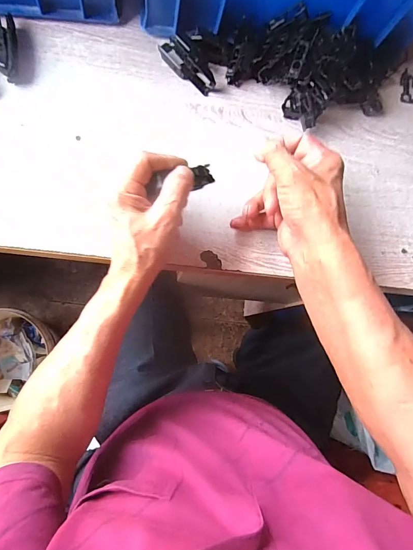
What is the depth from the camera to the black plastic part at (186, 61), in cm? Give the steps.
Edges: (164, 41), (207, 95)
Physical size across the line of sight ≈ 8.2 cm
Size in the image = √((207 − 164)² + (95 − 41)²) = 69 px
Focal length ≈ 320 px
Distance = focal length × physical size ÷ size in the image = 320 × 8.2 ÷ 69 = 38.0 cm
